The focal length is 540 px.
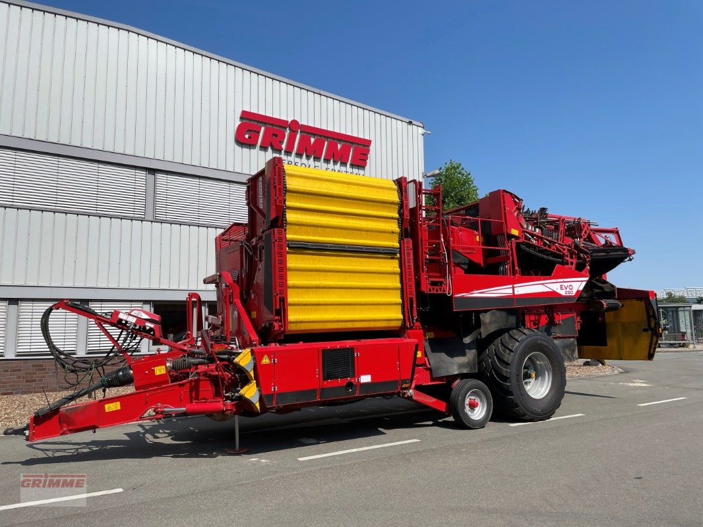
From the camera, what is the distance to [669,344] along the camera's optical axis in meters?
32.3

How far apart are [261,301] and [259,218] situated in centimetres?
117

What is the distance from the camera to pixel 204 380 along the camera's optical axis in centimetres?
674

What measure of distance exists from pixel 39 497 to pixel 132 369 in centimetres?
195

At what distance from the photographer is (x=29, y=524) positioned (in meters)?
4.44

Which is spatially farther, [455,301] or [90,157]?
[90,157]

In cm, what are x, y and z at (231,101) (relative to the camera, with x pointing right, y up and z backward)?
(-339, 459, -1520)

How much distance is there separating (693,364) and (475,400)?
16349 millimetres

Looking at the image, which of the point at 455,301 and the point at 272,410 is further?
the point at 455,301

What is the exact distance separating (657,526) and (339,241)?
15.0ft

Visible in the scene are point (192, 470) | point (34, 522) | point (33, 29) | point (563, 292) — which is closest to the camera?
point (34, 522)

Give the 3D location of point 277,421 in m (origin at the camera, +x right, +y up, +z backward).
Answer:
(-1.26, -2.68, -9.10)

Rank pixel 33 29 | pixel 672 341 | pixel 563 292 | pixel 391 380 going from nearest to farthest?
1. pixel 391 380
2. pixel 563 292
3. pixel 33 29
4. pixel 672 341

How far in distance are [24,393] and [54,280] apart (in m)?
2.51

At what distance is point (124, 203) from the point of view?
523 inches

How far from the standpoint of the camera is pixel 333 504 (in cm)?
480

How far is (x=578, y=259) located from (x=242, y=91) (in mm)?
10286

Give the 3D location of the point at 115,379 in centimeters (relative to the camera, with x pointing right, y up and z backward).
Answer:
(-302, -149, -686)

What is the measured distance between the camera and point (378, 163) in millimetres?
18172

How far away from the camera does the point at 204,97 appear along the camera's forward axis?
1470 cm

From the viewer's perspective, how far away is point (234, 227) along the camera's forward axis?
877 cm

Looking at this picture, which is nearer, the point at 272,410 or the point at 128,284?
the point at 272,410

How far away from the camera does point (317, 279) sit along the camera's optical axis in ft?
23.0
